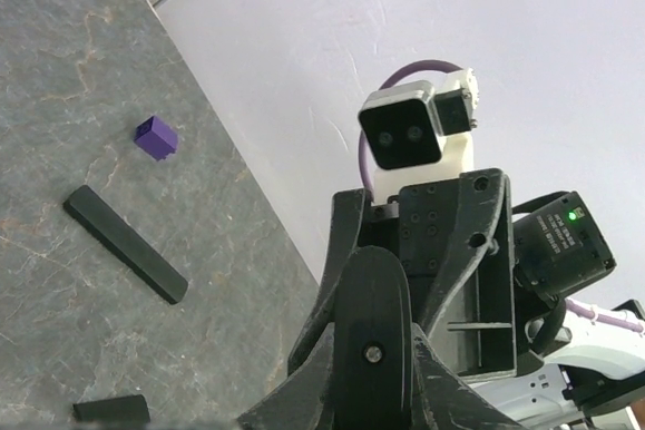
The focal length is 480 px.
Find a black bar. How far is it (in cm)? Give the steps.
Position in the image: (86, 206)
Edges: (72, 193), (184, 295)
Size in the image = √((184 - 72)² + (295 - 193)²) = 151 px
Physical size ≈ 15.2 cm
Depth = focal length × physical size / size in the image = 480 × 15.2 / 151 = 48.3 cm
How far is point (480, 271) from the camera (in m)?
0.238
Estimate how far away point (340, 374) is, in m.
0.094
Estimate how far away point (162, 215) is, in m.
0.584
